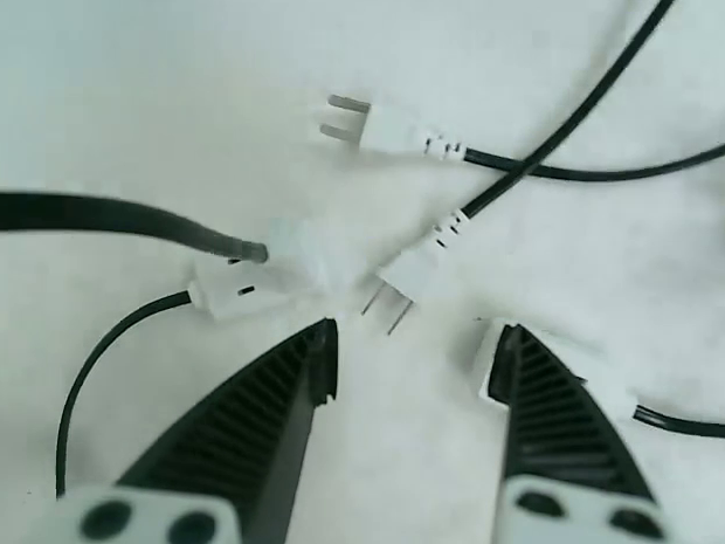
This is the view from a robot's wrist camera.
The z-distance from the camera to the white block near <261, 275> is 8.5 inches.
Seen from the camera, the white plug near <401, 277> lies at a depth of 7.9 inches.
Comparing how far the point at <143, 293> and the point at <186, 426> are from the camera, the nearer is the point at <186, 426>.
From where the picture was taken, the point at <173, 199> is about 8.6 inches away.
